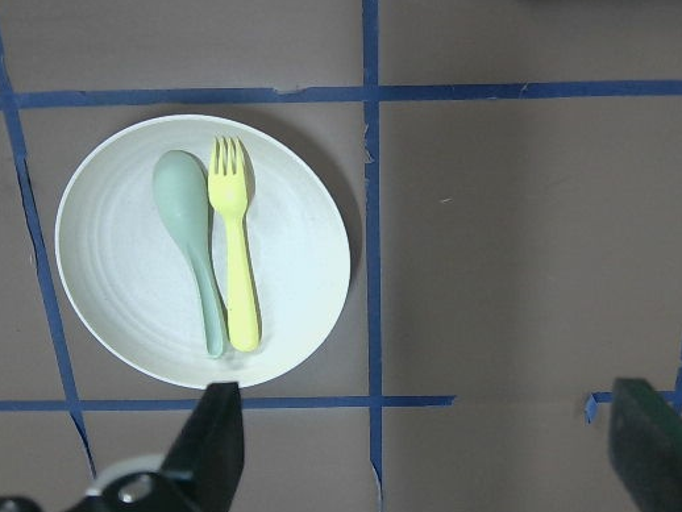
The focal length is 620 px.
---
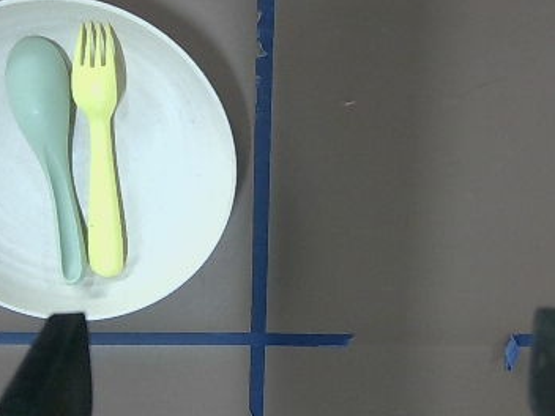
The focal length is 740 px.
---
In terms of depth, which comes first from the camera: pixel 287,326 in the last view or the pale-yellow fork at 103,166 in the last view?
The pale-yellow fork at 103,166 in the last view.
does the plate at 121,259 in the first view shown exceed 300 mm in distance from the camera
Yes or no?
Yes.
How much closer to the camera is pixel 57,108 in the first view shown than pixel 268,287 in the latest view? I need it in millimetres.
65 mm.
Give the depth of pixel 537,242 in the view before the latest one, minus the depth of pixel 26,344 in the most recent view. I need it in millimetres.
-66 mm.
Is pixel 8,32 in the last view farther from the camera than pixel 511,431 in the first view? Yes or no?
No.
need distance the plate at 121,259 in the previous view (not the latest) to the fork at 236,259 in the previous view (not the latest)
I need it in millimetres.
Around 82 mm.
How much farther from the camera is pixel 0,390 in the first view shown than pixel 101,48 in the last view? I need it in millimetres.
99 mm.
